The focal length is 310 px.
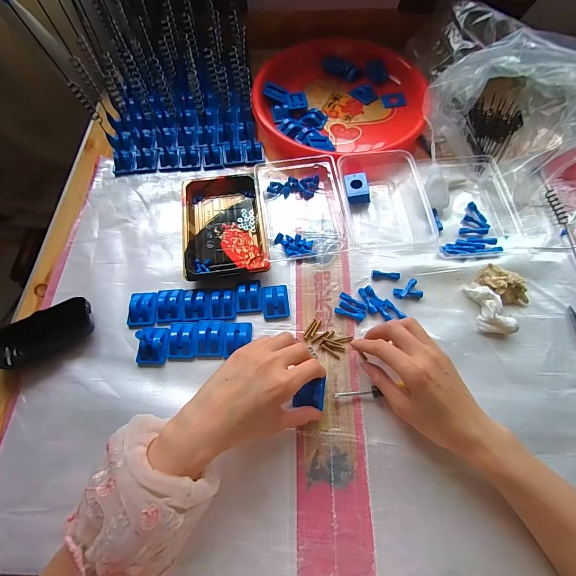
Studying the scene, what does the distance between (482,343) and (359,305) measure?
15.7 cm

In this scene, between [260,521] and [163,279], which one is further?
[163,279]

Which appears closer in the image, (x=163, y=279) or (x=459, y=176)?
(x=163, y=279)

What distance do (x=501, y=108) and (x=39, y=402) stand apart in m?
0.830

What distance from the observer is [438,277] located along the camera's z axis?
1.374 ft

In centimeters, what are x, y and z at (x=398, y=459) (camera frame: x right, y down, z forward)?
(11.9, 18.4, 33.3)

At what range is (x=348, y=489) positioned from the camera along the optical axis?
1.047 ft

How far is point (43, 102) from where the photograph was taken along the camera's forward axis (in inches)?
25.37

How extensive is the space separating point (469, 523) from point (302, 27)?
84.2cm

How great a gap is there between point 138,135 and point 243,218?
0.246 m

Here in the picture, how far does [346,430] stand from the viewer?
0.343m

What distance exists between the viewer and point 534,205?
0.467 m

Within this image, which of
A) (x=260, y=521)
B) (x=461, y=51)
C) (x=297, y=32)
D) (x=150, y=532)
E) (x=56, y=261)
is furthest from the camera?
(x=297, y=32)

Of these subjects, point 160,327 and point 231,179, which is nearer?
point 160,327

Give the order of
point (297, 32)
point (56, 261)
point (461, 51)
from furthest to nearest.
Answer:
point (297, 32) > point (461, 51) > point (56, 261)

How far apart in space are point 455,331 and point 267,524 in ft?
1.002

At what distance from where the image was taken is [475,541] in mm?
303

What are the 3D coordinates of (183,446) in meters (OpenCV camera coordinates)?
(-0.090, 0.135, 0.263)

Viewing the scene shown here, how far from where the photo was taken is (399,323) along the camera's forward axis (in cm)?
33.3

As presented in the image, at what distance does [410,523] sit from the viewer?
1.025 feet

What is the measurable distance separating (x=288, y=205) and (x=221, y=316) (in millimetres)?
203

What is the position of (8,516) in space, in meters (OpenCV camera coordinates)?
(-0.287, 0.233, 0.314)

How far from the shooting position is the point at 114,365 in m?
0.373
